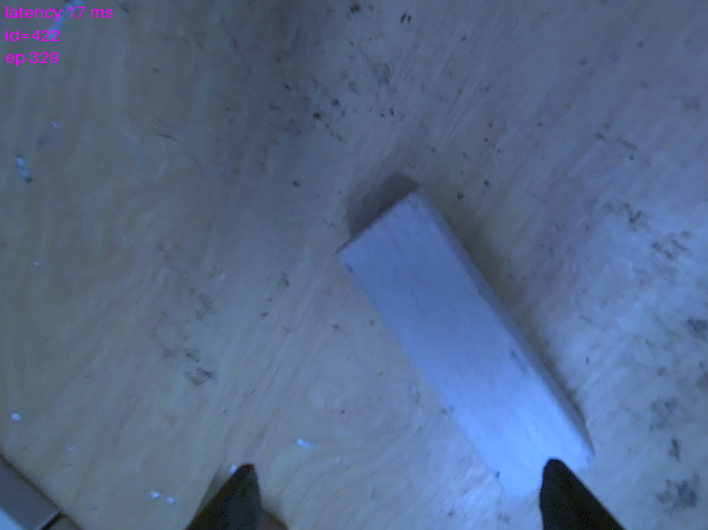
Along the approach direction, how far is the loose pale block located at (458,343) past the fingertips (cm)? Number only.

3.1

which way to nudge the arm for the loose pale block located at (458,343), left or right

right

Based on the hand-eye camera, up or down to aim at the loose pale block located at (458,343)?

up

